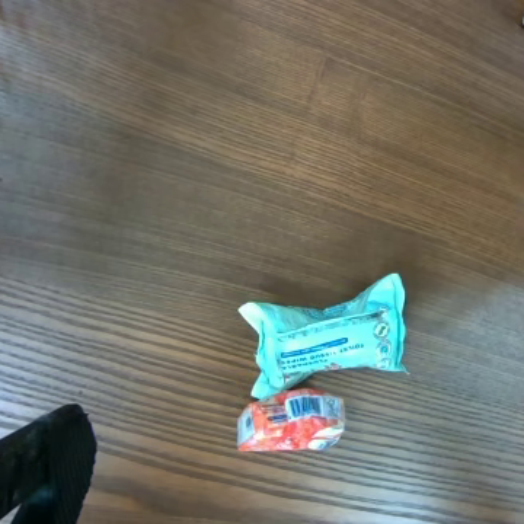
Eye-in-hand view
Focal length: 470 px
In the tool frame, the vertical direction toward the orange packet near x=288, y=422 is down.
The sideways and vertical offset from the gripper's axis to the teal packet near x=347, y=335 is 1.2 cm to the right and 12.2 cm down.
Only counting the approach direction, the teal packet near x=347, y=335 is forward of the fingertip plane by 20.8 cm.
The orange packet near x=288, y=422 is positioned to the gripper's left.
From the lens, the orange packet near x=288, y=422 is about 32.8 cm away.
